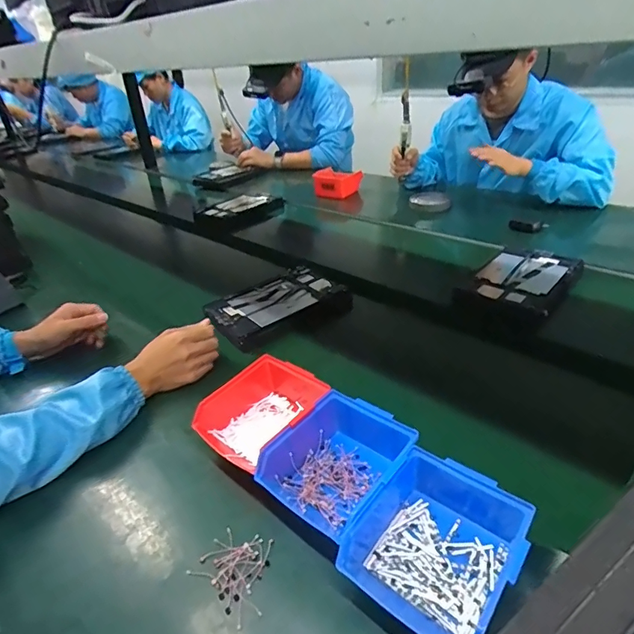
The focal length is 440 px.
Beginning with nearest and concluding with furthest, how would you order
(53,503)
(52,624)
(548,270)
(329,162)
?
(52,624) → (53,503) → (548,270) → (329,162)

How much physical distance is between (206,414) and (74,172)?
2423 millimetres

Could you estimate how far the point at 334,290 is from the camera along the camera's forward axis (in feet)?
2.771

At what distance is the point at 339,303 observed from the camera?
837 mm

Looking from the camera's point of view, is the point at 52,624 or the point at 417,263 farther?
the point at 417,263

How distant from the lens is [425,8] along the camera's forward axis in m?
0.280

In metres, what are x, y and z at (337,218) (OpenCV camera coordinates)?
(0.066, -0.322, 1.422)

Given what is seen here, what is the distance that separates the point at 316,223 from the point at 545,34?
1.203 metres

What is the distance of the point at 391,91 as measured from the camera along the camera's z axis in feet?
7.826

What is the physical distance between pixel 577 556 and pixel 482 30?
280 millimetres

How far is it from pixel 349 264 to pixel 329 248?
0.300 feet

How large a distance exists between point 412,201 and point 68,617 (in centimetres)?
116.9

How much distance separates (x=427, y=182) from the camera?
1.421 meters

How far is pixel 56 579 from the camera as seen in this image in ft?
1.405

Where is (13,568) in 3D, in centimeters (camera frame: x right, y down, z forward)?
(-30.6, 25.3, 44.0)

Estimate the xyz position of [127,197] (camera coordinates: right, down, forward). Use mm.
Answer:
(-892, -563, 2059)

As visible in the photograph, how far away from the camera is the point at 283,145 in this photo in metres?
1.878

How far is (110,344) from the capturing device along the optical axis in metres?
0.802

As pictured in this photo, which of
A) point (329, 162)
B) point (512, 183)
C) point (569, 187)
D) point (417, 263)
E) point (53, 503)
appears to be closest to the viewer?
point (53, 503)

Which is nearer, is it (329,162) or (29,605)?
(29,605)

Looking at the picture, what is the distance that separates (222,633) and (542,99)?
4.322 ft

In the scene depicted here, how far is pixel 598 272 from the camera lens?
32.72 inches

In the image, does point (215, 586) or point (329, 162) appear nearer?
point (215, 586)
